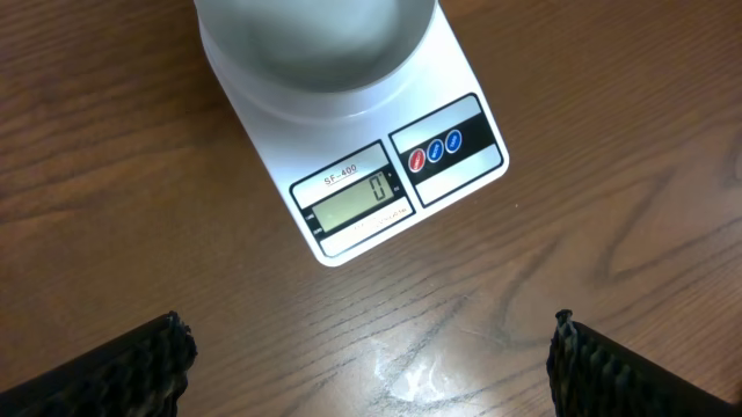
[request] I need the approach-axis distance from the fingertips to the scale located at [379, 151].
[reply] ~168 mm
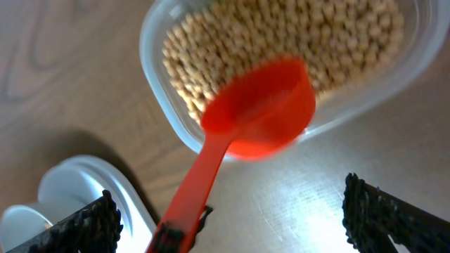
[request] I need the approach-axis distance from the fingertips to the bowl located at [427, 17].
[reply] ~48 mm
